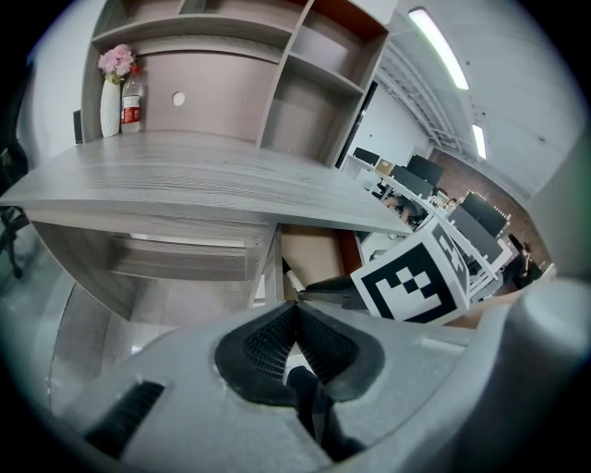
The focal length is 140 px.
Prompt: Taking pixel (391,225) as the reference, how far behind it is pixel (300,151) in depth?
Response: 0.265 m.

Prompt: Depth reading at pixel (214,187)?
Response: About 0.135 m from the camera.

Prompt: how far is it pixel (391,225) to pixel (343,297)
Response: Just about 0.177 m.

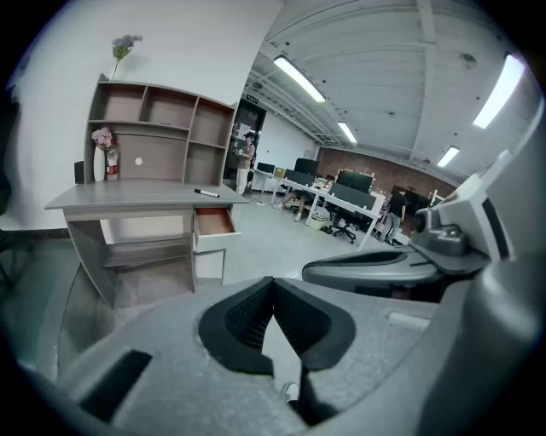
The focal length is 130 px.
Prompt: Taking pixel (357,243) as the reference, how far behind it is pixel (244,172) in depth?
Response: 0.720 m.

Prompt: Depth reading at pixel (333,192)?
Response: About 2.240 m from the camera.

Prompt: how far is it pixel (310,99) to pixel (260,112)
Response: Just about 1.677 m.

